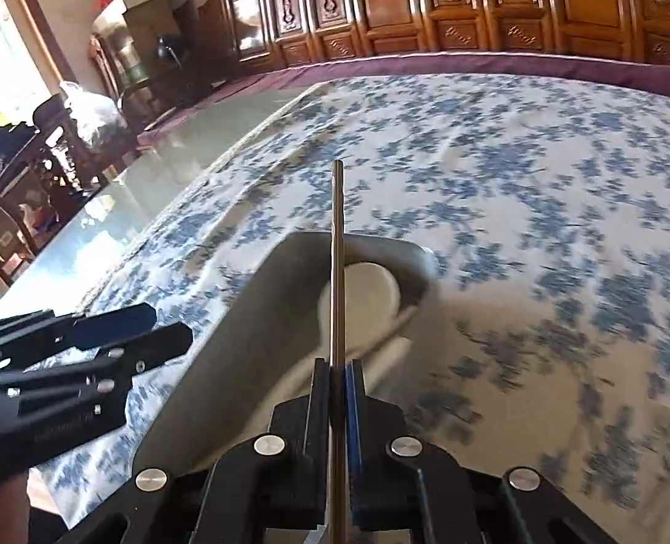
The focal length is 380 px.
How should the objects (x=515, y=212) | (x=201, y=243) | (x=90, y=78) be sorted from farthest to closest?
(x=90, y=78), (x=201, y=243), (x=515, y=212)

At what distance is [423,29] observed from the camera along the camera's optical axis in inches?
42.87

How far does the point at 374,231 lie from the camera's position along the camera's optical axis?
337 mm

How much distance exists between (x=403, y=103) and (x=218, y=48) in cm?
158.1

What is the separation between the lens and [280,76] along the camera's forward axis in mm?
1382

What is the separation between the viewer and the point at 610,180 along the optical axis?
0.292m

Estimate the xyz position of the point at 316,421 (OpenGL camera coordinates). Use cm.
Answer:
(-0.5, -3.8, -9.1)

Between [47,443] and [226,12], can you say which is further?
[226,12]

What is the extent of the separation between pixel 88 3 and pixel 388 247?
2.421 metres

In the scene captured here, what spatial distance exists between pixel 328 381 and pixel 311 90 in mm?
719

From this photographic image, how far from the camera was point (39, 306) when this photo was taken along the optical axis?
0.469 meters

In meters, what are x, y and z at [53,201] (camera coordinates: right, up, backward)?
(-0.935, 0.238, -0.983)

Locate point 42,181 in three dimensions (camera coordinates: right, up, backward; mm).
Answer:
(-957, 304, -938)

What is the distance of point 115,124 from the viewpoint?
1.546 m

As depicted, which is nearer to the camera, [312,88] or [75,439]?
[75,439]

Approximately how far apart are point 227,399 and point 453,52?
3.970 ft

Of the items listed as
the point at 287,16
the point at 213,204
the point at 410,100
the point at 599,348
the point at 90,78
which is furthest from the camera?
the point at 90,78

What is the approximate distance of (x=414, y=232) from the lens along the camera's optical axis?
32.1cm

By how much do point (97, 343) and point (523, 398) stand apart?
24.9cm

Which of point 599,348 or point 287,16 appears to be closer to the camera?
point 599,348

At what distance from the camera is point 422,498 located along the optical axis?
2.45 inches

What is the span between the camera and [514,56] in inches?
35.59

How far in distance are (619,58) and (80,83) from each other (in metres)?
2.468
